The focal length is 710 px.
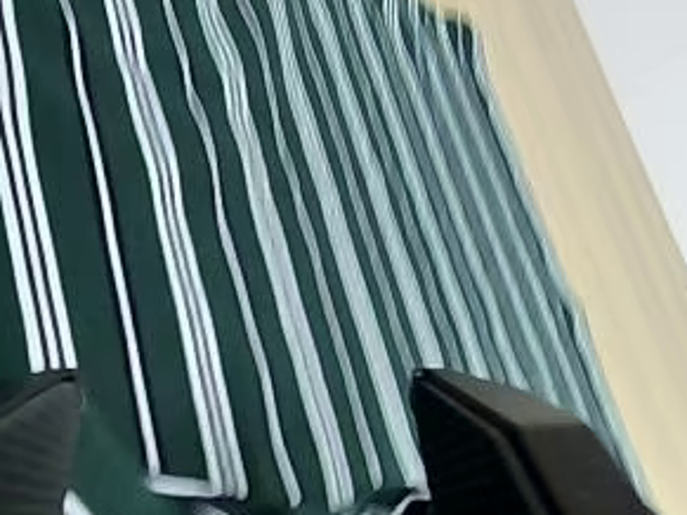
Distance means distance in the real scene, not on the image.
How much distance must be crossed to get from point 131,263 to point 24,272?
1.10 inches

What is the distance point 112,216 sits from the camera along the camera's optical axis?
0.496ft

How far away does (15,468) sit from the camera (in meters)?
0.073

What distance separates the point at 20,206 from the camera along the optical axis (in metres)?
0.131

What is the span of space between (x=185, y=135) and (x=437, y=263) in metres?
0.140

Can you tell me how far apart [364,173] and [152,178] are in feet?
0.394

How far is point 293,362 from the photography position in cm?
18.5

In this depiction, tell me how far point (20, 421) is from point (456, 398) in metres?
0.051

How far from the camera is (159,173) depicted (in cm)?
17.0

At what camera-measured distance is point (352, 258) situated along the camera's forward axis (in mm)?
240

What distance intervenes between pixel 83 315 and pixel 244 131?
0.096 m

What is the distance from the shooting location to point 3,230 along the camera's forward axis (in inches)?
4.92

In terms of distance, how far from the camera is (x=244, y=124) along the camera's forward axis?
21.6 cm

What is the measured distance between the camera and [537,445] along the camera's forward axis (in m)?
0.071

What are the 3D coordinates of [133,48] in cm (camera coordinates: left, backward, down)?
(5.4, -18.4, -5.4)

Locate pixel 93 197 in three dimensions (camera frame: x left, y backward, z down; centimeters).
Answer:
(5.3, -14.9, -1.3)

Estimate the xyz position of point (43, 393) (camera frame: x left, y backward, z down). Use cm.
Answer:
(3.8, -8.5, 1.7)
